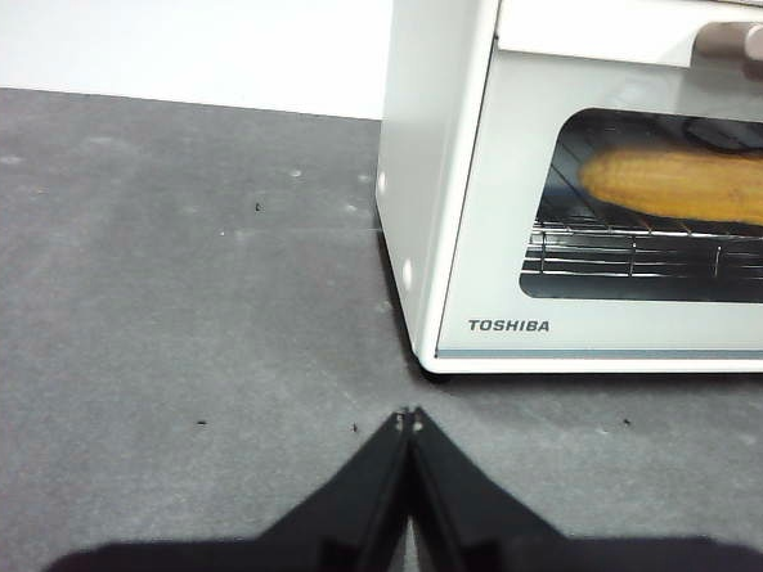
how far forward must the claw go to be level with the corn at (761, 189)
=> The corn at (761, 189) is 15.7cm ahead.
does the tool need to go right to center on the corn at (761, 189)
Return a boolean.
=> True
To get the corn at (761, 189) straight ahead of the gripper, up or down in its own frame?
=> The gripper should go up.
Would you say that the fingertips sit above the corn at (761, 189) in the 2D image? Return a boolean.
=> False.
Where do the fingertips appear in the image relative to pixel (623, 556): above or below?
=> The fingertips appear above pixel (623, 556) in the image.
